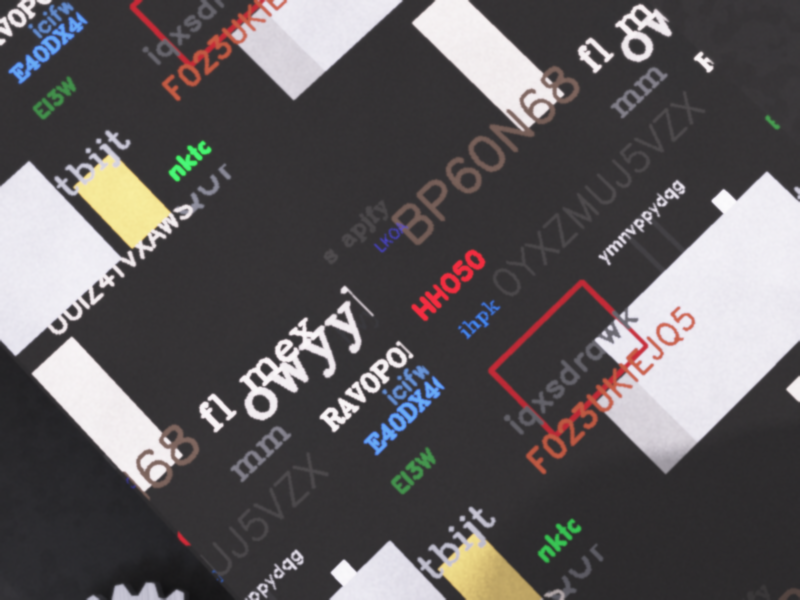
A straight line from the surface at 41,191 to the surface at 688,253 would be 14.6 cm long.
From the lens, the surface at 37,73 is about 32.7 cm away.
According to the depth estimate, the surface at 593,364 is 31.4 cm from the camera.
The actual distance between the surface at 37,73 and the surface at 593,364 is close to 14.3 cm.
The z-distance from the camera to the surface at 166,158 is 32.3 cm.
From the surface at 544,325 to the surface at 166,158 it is 9.3 cm.
